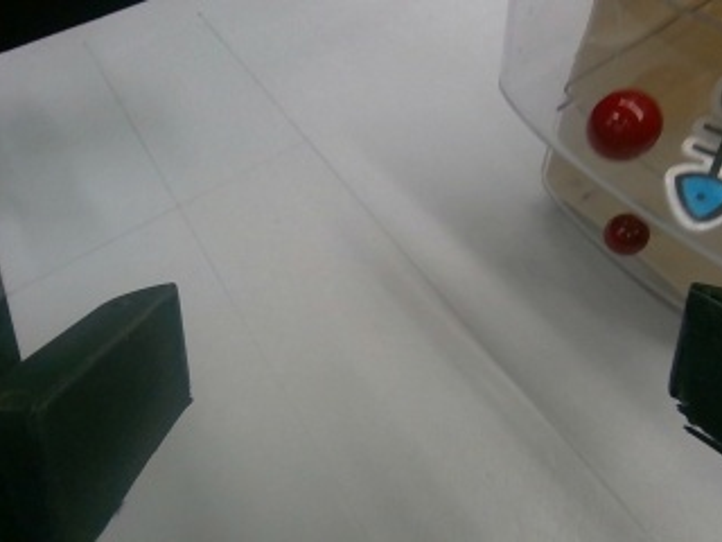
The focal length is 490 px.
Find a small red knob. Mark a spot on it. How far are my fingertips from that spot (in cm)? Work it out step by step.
Where the fingertips would meet: at (421, 299), depth ≈ 11.2 cm
Small red knob: at (623, 129), depth ≈ 11.6 cm
Ahead = object depth - fingertip depth = 11.6 - 11.2 = 0.4 cm
Right of the fingertips ≈ 4.9 cm
Down from the fingertips ≈ -4.0 cm
Distance = sqrt(ahead^2 + right^2 + down^2) = sqrt(0.4^2 + 4.9^2 + (-4.0)^2) = 6.3 cm
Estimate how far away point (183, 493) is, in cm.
21.3
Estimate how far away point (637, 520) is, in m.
0.193
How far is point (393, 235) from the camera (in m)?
0.276
